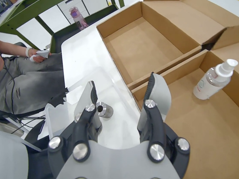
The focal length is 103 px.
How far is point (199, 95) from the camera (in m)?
0.238
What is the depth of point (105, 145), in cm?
27.7
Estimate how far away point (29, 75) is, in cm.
57.4
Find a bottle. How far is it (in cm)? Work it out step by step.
Pixel: (212, 79)
Endpoints: (208, 69), (223, 87)
Span in pixels = √((223 - 208)² + (87 - 69)²) = 23 px
True span ≈ 4.1 cm
Distance from the camera = focal length × true span / span in pixels = 103 × 4.1 / 23 = 18.4 cm
